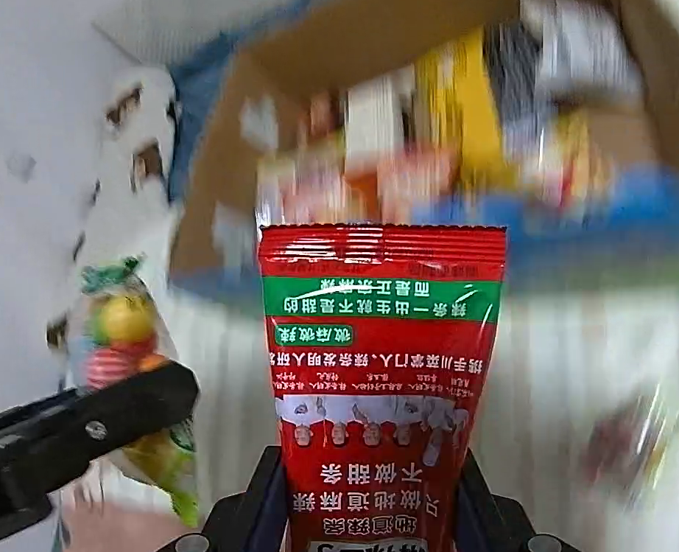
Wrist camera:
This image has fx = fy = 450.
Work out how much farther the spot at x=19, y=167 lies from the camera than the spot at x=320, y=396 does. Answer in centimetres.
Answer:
around 95.8 centimeters
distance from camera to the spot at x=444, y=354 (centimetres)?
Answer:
around 8.8 centimeters
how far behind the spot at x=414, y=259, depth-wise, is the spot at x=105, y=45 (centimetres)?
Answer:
around 131.4 centimeters
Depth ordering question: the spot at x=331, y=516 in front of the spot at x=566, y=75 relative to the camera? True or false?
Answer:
true
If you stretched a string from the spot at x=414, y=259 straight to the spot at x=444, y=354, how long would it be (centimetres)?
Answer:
around 2.0 centimeters
